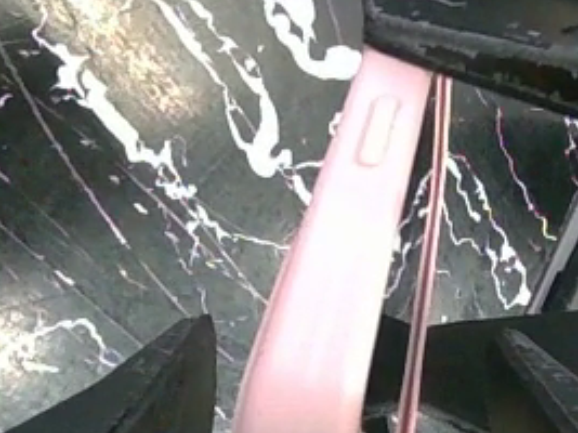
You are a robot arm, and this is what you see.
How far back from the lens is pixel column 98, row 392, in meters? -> 0.107 m from the camera.
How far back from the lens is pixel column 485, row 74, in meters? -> 0.121 m from the camera.
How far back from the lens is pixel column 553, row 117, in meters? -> 0.411 m from the camera.
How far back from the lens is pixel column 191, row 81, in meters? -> 0.258 m from the camera.
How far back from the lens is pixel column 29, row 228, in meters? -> 0.226 m from the camera.
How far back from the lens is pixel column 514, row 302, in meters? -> 0.398 m from the camera.
